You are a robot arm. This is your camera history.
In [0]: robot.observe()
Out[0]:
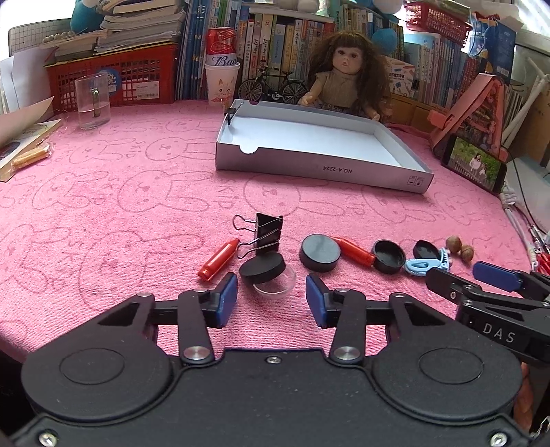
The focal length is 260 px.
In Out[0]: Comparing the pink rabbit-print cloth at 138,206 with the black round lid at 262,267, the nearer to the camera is the black round lid.
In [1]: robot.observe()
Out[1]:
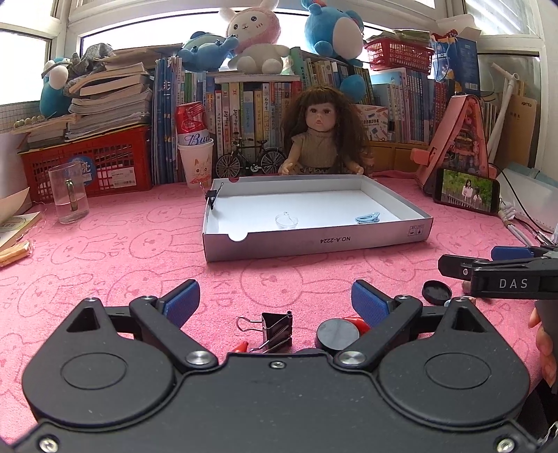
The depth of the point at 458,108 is 42.9 centimeters.
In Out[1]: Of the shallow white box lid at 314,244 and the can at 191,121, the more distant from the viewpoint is the can.
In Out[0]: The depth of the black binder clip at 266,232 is 19.4 centimeters.
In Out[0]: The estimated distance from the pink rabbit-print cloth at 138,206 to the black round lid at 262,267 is 14.6 centimeters.
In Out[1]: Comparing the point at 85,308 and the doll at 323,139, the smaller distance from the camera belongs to the point at 85,308.
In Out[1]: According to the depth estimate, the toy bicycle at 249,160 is 61.3 centimeters from the camera.
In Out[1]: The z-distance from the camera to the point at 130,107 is 45.6 centimeters.
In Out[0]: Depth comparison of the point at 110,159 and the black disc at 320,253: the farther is the point at 110,159.
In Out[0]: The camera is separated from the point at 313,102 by 53.2 centimeters.
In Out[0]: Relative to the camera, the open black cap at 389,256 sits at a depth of 21.4 centimeters.
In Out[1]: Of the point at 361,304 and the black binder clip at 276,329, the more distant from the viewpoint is the black binder clip at 276,329.
